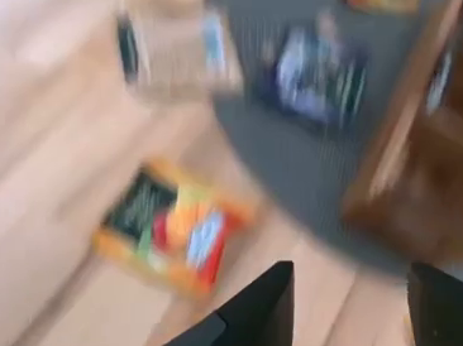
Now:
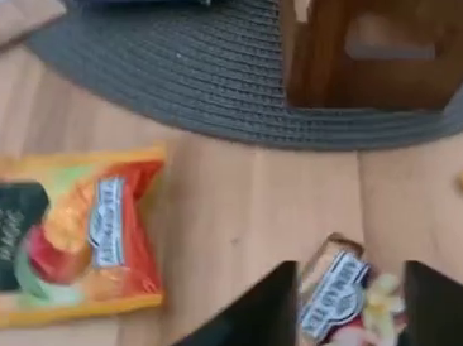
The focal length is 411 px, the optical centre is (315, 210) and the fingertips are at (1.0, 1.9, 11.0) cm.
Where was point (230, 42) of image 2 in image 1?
[325, 160]
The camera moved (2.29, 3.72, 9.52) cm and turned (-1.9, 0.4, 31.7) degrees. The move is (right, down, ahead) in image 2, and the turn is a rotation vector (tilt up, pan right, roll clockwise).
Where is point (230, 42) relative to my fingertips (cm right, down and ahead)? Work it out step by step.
In image 1: (325, 160)
Lens distortion: small
With the camera's turn undone = (325, 160) rotated by (1.9, -0.4, -31.7) degrees = (291, 150)
Shift in y = 150 - 42 = 108 px
Pixels from centre = 150 - 210 = -60 px
Depth = (focal length * move down - pixels from centre * move ahead) / shift = (411 * 3.72 - (-60) * 9.52) / 108 = (1528.92 - (-571.2)) / 108 = 2100.12 / 108 = 19.4 cm
Right of the camera = (x - centre x) * depth / focal length = (230 - 315) * 19.4 / 411 = -4.0 cm
Down from the camera = (y - centre y) * depth / focal length = (42 - 210) * 19.4 / 411 = -7.9 cm
From the fingertips = (right, down, depth) - fingertips = (-4.0, -7.9, 19.4) - (1.0, 1.9, 11.0) = (-5.0, -9.8, 8.4) cm
Between the fingers? no
